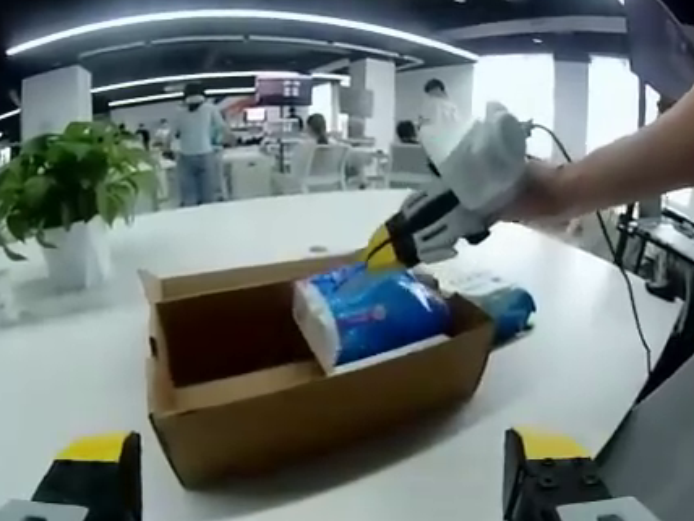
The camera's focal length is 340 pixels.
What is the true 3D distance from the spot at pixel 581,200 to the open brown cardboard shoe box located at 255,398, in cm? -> about 29 centimetres
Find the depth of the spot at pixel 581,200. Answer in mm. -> about 235 millimetres
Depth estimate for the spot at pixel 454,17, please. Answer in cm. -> about 421 centimetres
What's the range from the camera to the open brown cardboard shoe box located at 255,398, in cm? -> about 19 centimetres
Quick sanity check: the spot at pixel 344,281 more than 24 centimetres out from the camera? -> yes
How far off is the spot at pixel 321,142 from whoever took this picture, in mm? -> about 2938 millimetres
